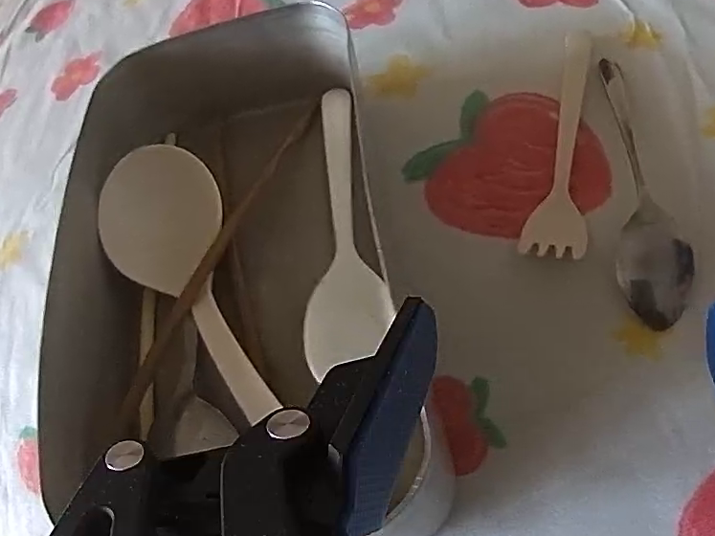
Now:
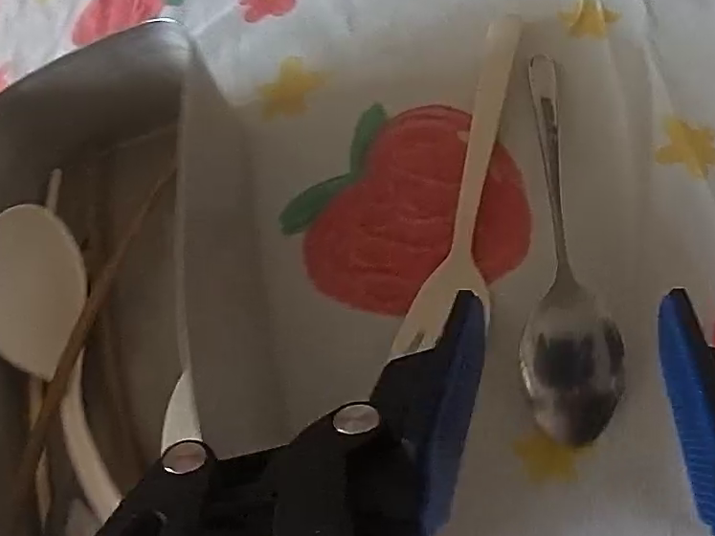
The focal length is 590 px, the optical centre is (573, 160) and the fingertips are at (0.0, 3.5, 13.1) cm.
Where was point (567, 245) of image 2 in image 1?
[641, 189]
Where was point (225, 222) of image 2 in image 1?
[368, 166]
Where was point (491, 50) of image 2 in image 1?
[570, 55]
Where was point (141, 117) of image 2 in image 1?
[268, 90]
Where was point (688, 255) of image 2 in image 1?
out of view
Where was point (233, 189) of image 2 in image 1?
[368, 144]
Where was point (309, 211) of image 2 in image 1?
[428, 165]
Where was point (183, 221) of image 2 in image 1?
[347, 157]
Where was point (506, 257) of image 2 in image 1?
[595, 197]
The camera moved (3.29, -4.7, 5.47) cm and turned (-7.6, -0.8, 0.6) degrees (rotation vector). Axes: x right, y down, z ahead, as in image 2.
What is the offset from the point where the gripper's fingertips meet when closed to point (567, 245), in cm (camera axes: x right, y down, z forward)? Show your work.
Match in image 1: (641, 189)
Lens distortion: small
Without the rotation = (641, 189) rotated by (7.6, 0.8, -0.6) degrees = (649, 110)
Disparity in y = 110 - 245 = -135 px
Pixels from centre = 110 - 160 = -50 px
Depth = (focal length × move down - pixels from centre × move ahead) / disparity = (590 × (-4.7) - (-50) × 5.47) / (-135) = (-2773 - (-273.5)) / (-135) = -2499.5 / (-135) = 18.5 cm
Right of the camera = (x - centre x) × depth / focal length = (567 - 573) × 18.5 / 590 = -0.2 cm
Down from the camera = (y - centre y) × depth / focal length = (245 - 160) × 18.5 / 590 = 2.7 cm
From the fingertips = (right, down, depth) - fingertips = (-0.2, 2.7, 18.5) - (0.0, 3.5, 13.1) = (-0.2, -0.8, 5.4) cm
Between the fingers? no
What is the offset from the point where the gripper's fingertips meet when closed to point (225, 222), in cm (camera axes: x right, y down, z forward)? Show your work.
Match in image 1: (368, 166)
Lens distortion: too large to triangulate
Estimated depth ≈ 15.4 cm
Right of the camera ≈ -10.4 cm
Down from the camera ≈ 1.8 cm
From the fingertips = (right, down, depth) - fingertips = (-10.4, 1.8, 15.4) - (0.0, 3.5, 13.1) = (-10.4, -1.7, 2.3) cm
Between the fingers? no
